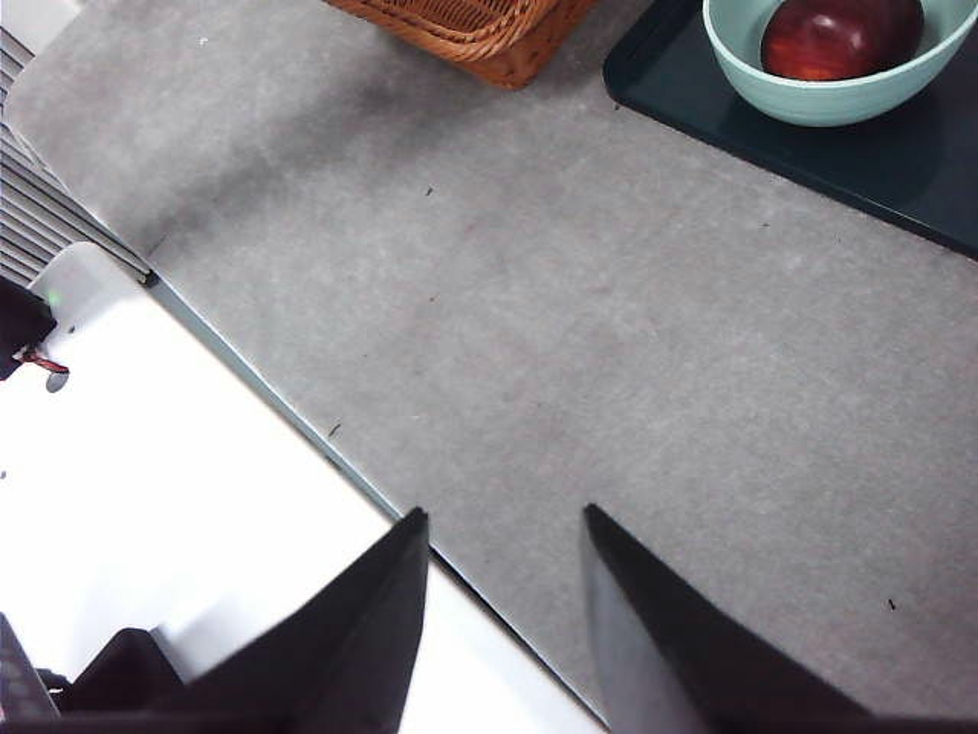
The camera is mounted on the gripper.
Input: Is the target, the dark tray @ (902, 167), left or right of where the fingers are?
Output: Pretty sure it's right.
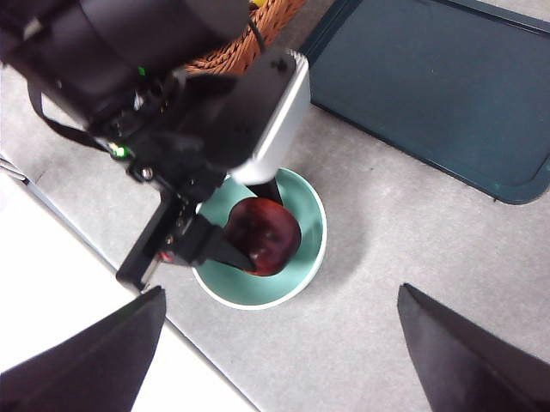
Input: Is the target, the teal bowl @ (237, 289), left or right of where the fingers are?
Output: Pretty sure it's left.
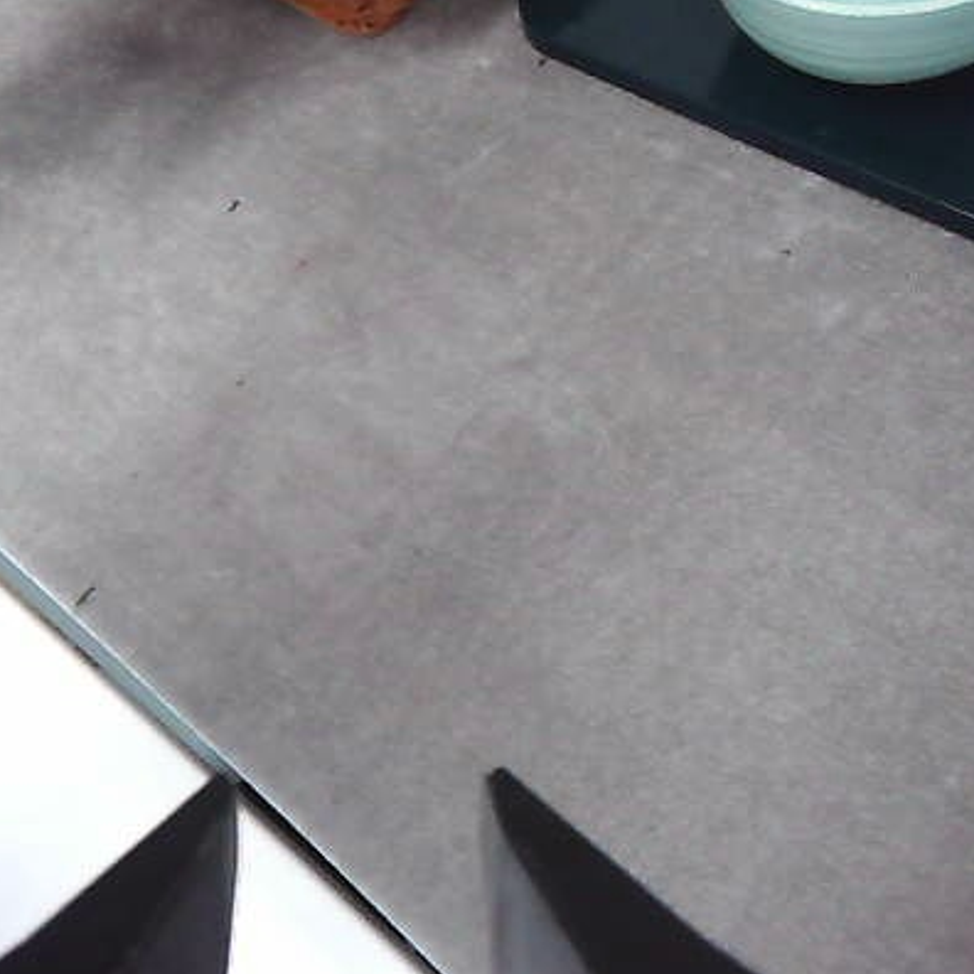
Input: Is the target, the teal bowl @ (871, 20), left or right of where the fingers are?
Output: Pretty sure it's right.
